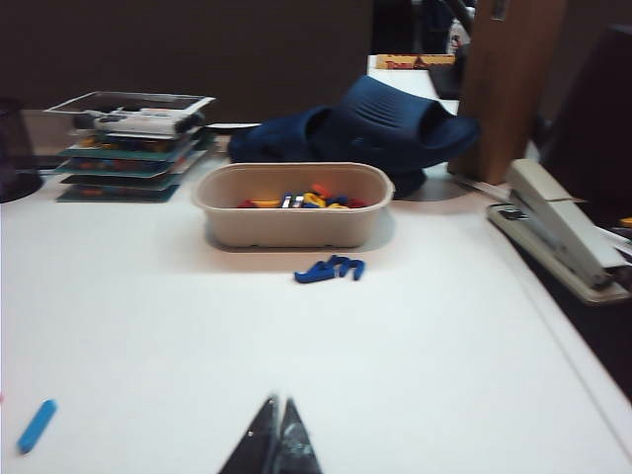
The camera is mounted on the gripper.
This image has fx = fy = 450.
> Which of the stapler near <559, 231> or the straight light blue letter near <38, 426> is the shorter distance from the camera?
The straight light blue letter
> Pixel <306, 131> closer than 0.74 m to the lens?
Yes
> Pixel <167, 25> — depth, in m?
0.625 m
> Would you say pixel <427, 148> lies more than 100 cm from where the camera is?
No
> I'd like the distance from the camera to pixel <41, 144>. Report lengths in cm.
67.3 cm
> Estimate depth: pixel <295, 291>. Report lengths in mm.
369 mm
